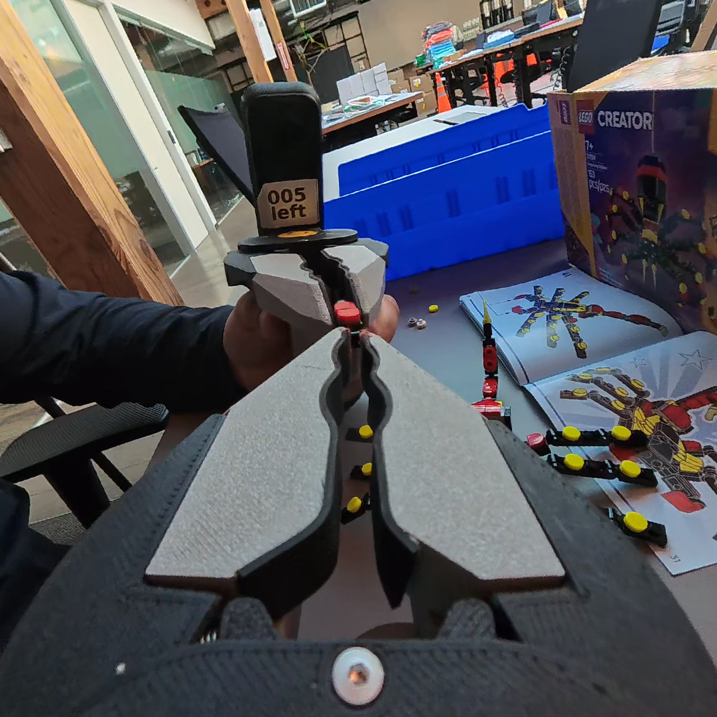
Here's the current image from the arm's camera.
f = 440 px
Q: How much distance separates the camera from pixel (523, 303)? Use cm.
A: 35.1 cm
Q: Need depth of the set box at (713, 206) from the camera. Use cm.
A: 21.5 cm
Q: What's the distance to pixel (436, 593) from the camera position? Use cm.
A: 6.7 cm
